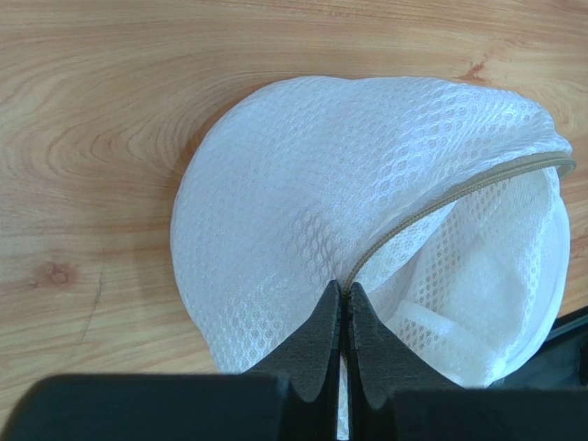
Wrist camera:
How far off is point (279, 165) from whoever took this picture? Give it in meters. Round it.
About 0.17 m
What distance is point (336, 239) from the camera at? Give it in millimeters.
About 142 mm
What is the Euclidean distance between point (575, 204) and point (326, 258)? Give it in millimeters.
About 313 mm
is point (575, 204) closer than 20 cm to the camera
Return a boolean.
False
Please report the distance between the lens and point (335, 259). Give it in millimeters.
About 141 mm
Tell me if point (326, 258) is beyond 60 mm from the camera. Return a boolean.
True
